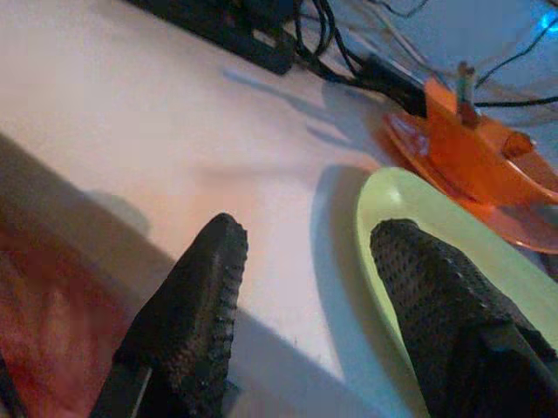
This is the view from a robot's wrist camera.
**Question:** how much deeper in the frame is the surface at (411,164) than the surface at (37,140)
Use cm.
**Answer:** 18.8 cm

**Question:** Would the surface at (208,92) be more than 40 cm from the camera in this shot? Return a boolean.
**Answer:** false

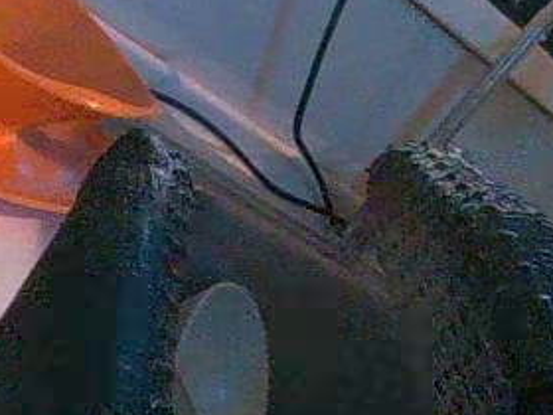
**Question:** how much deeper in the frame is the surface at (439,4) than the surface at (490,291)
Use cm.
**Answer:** 54.4 cm

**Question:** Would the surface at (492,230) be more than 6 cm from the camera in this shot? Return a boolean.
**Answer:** true

